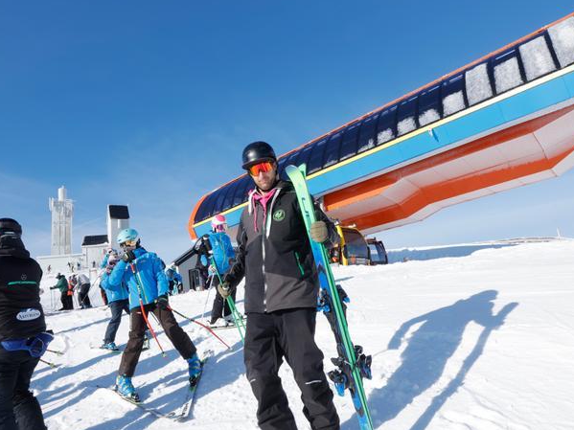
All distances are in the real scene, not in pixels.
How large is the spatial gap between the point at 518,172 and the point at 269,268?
554 inches

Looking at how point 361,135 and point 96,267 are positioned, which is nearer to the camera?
point 361,135

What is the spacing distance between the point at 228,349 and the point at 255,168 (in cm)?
372

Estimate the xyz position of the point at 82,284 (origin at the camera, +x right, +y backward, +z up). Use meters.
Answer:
(-10.59, -17.77, -3.62)

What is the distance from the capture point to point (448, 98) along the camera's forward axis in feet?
41.9

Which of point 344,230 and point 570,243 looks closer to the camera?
point 570,243

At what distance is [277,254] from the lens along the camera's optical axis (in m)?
2.58

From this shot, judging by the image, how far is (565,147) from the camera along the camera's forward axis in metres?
12.6

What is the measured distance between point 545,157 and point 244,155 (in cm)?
1387

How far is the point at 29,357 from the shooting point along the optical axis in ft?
9.23

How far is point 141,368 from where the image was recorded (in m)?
5.32

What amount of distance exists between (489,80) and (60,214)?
6936 cm

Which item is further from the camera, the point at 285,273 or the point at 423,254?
the point at 423,254

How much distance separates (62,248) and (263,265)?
69.4m

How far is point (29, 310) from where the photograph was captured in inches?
113

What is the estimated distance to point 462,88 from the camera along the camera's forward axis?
12579mm

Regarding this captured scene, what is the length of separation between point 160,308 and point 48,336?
1.49 meters

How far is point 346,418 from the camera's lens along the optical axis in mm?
3033

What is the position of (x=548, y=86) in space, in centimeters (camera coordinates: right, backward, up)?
(766, -1056, 378)

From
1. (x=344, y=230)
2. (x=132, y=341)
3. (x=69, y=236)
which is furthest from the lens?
(x=69, y=236)

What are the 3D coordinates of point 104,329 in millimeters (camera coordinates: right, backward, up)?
(-4471, -8444, -2815)

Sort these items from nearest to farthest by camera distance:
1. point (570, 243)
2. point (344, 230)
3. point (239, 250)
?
point (239, 250) < point (570, 243) < point (344, 230)

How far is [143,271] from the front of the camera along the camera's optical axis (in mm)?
4541
